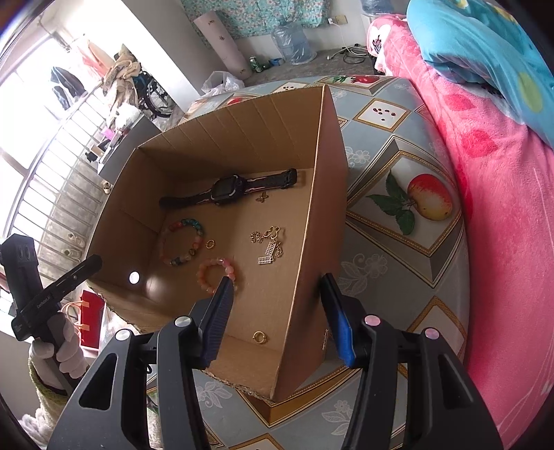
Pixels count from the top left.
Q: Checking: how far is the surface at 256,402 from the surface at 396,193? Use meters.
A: 0.269 m
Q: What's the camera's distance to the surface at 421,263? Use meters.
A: 0.161 m
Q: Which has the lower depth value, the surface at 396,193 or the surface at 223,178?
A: the surface at 396,193
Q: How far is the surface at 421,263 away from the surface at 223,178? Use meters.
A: 0.265 m
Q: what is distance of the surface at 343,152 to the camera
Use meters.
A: 0.202 m
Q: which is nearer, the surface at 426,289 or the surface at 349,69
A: the surface at 426,289
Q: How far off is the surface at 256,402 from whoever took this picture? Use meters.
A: 0.169 m
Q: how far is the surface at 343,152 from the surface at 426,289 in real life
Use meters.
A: 0.156 m
